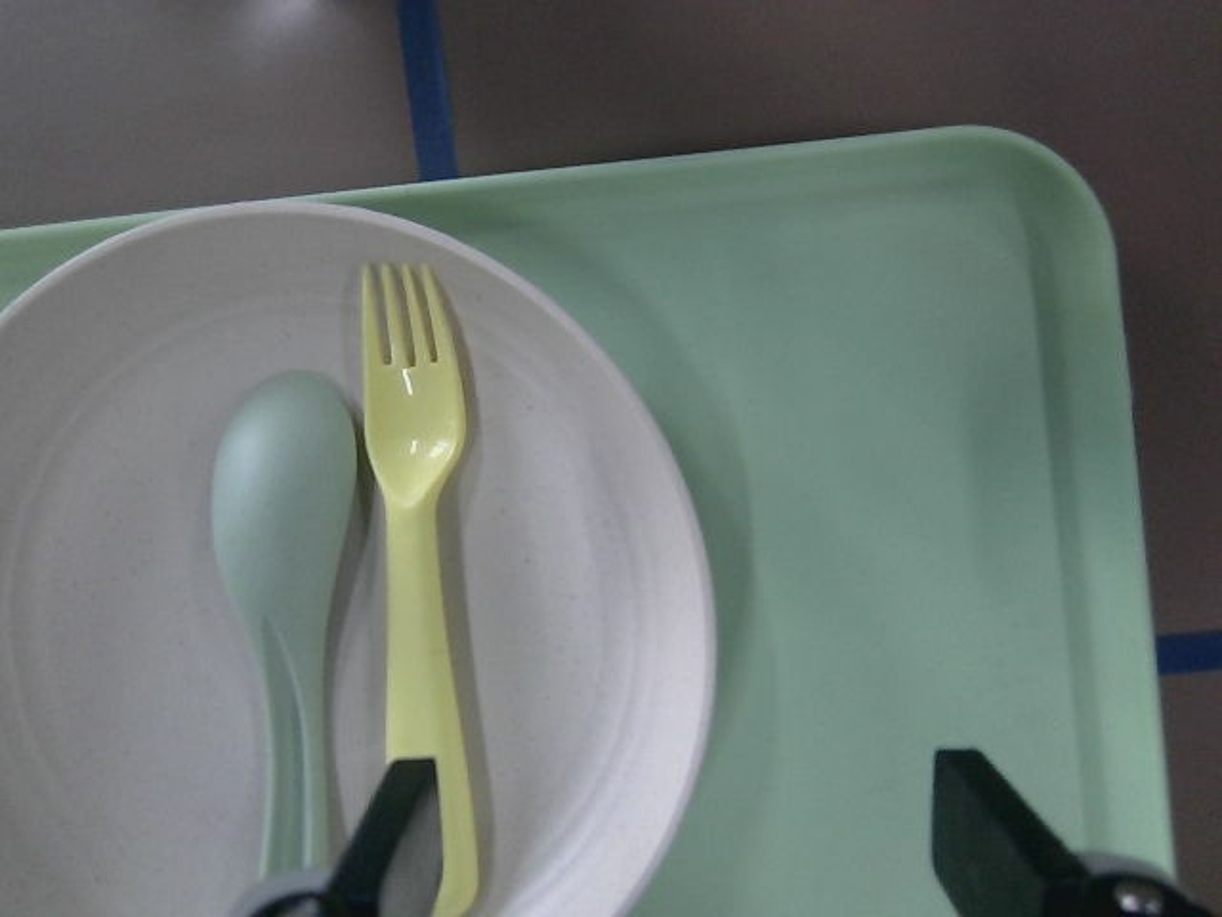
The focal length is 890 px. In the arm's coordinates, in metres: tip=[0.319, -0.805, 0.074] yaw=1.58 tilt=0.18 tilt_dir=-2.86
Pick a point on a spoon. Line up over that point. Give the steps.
Spoon: at (287, 457)
Where the gripper would land: (678, 728)
Error right in the image: about -0.093 m
Error up in the image: about 0.065 m
Image right, in the arm's axes = (cos(yaw), sin(yaw)) = (cos(1.58), sin(1.58)) = (-0.009, 1.000)
Image up, in the arm's axes = (-sin(yaw), cos(yaw)) = (-1.000, -0.009)
Move = error right * image right + error up * image up = -0.093 * (-0.009, 1.000) + 0.065 * (-1.000, -0.009) = (-0.064, -0.094) m
New position = tip + move = (0.319, -0.805) + (-0.064, -0.094) = (0.255, -0.899) m
Length of the move = sqrt((-0.064)^2 + (-0.094)^2) = 0.114 m
Lined up already (within 0.02 m)? 0.114 >= 0.02, so no
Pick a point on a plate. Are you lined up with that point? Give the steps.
Plate: at (134, 352)
Where the gripper would land: (678, 728)
Error right in the image: about -0.133 m
Error up in the image: about 0.092 m
Image right, in the arm's axes = (cos(yaw), sin(yaw)) = (cos(1.58), sin(1.58)) = (-0.009, 1.000)
Image up, in the arm's axes = (-sin(yaw), cos(yaw)) = (-1.000, -0.009)
Move = error right * image right + error up * image up = -0.133 * (-0.009, 1.000) + 0.092 * (-1.000, -0.009) = (-0.091, -0.134) m
New position = tip + move = (0.319, -0.805) + (-0.091, -0.134) = (0.228, -0.939) m
Length of the move = sqrt((-0.091)^2 + (-0.134)^2) = 0.162 m
Lined up (within 0.02 m)? 0.162 >= 0.02, so no
